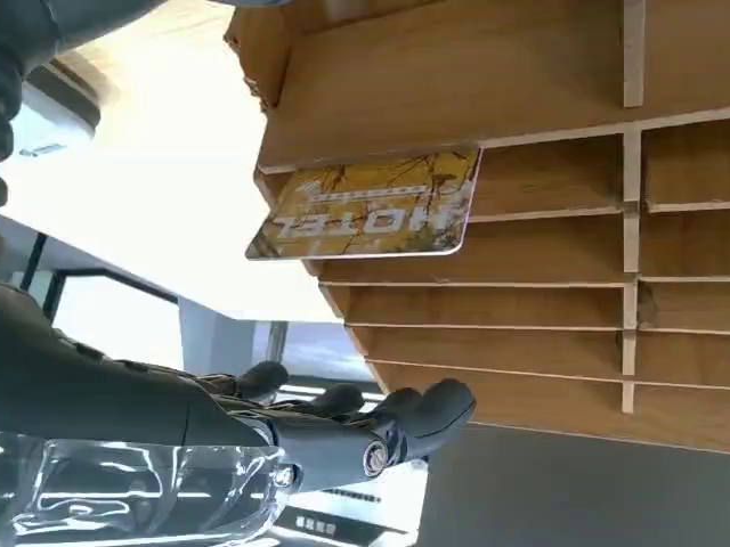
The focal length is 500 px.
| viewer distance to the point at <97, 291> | 132 inches |
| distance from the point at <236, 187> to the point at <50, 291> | 147 inches |
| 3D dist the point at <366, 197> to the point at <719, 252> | 4 inches |
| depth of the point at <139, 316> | 141 inches |
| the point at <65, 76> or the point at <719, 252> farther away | the point at <65, 76> |
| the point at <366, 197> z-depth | 5 inches |
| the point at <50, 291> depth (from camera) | 133 inches |
